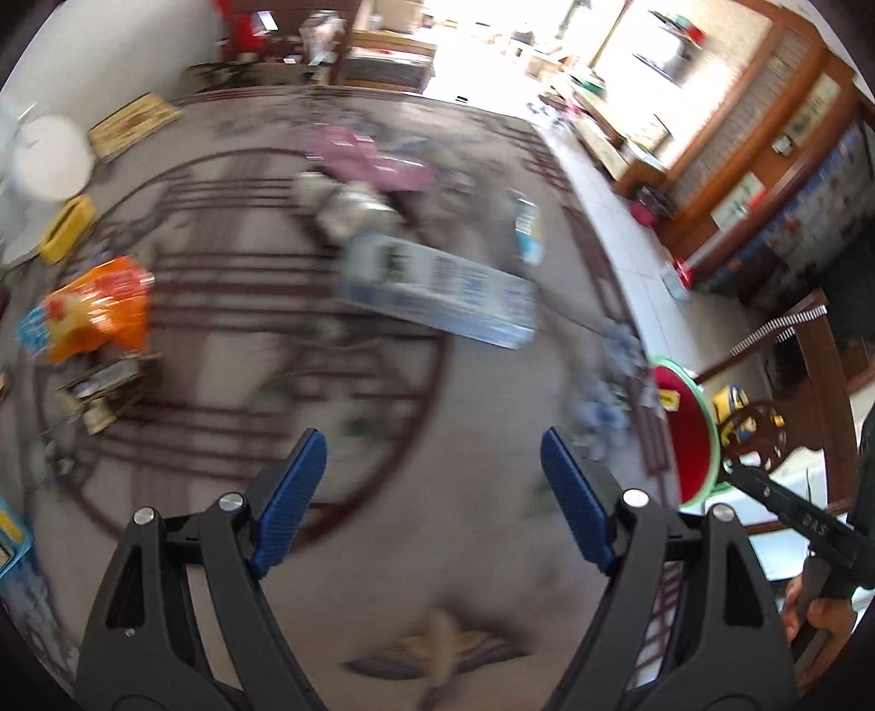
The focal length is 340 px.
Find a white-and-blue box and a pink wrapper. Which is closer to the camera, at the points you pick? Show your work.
White-and-blue box: pixel (438, 290), depth ≈ 24.1 cm
Pink wrapper: pixel (372, 158), depth ≈ 29.7 cm
Compare the depths: 24.1 < 29.7
Closer: white-and-blue box
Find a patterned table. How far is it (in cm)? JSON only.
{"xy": [230, 306], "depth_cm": 23.0}
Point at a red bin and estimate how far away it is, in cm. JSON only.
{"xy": [692, 438], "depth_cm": 44.8}
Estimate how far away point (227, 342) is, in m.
0.218
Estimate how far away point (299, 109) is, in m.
0.386
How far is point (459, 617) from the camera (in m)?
0.171
